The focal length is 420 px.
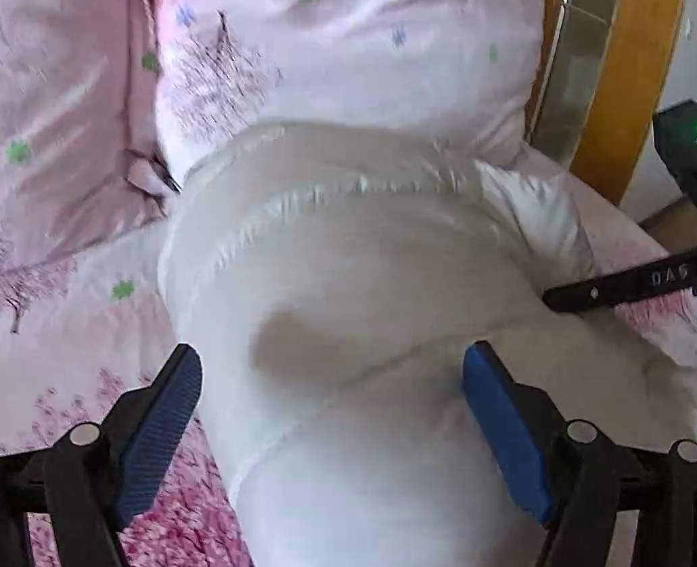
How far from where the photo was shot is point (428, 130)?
414 mm

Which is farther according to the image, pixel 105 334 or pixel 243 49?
pixel 243 49

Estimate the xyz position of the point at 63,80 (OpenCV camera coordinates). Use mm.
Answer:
(-257, -177, 277)

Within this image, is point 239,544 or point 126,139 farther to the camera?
point 126,139

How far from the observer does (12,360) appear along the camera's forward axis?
221 mm

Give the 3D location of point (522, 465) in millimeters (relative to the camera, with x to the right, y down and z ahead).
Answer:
(38, 40, 79)

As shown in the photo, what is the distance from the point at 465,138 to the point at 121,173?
1.230 ft

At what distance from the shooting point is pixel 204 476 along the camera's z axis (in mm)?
241

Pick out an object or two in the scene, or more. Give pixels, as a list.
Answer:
- jacket (354,290)

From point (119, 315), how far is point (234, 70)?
0.239 m

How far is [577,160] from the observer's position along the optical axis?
1.496 m

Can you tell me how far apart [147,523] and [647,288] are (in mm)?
315

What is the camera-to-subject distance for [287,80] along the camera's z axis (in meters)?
0.352

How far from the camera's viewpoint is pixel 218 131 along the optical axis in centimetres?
35.8

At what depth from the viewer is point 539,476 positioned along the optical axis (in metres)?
0.070

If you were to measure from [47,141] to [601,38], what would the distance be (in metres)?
1.598

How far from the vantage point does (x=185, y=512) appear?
0.218 metres

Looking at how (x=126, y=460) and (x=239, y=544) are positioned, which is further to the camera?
(x=239, y=544)
